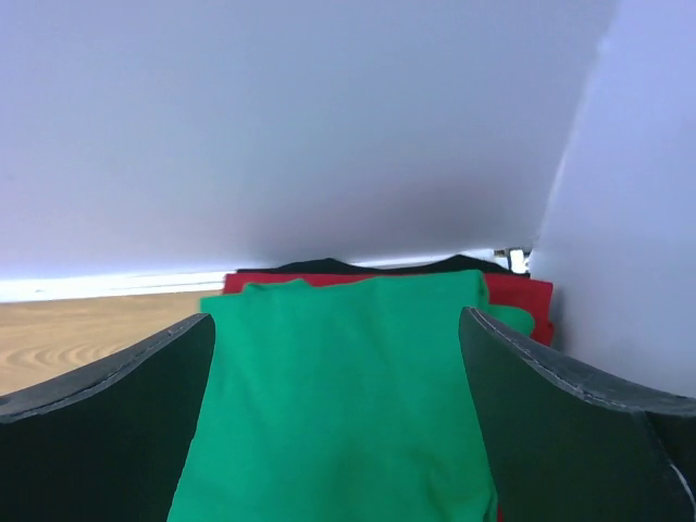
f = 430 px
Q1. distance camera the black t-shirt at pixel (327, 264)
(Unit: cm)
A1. 41.2 cm.

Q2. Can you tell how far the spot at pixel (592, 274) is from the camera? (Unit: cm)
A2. 25.1 cm.

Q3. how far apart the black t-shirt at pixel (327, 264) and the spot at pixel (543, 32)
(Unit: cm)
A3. 26.8 cm.

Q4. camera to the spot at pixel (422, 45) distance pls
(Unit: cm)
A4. 19.9 cm.

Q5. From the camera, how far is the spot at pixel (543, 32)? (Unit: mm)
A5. 189 mm.

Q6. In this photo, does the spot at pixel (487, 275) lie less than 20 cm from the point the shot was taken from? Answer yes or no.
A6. No.

